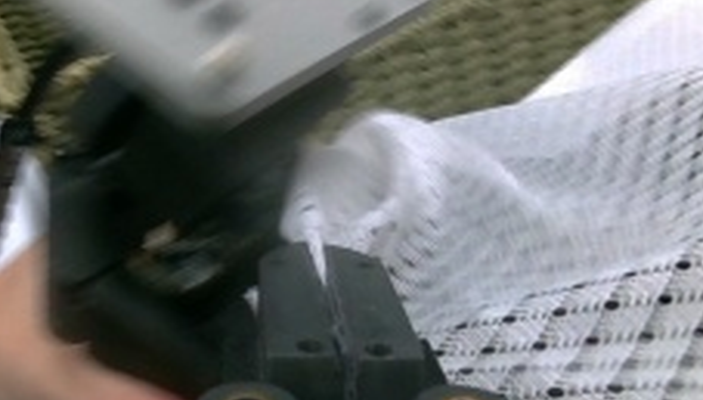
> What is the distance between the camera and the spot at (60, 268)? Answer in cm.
12.4 centimetres
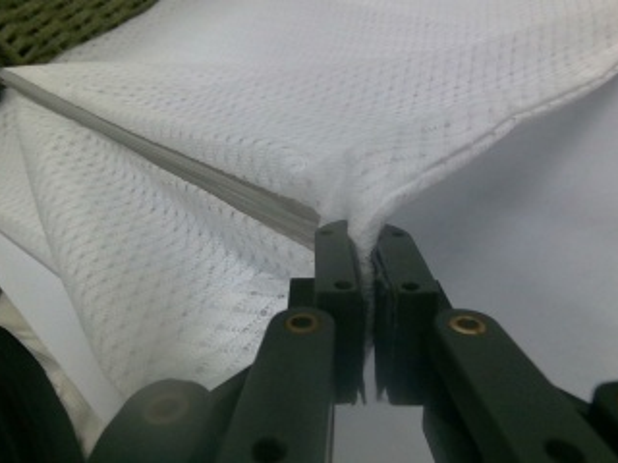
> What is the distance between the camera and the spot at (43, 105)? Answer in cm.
28.6 centimetres
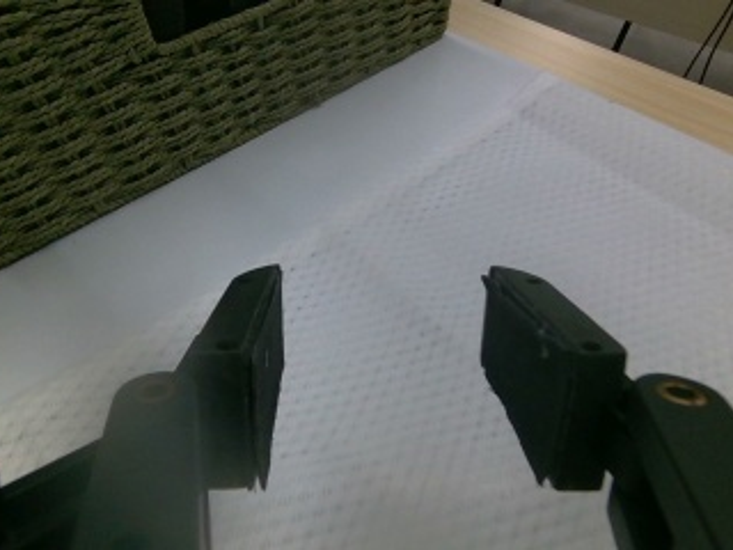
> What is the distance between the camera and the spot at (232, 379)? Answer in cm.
7.2 centimetres
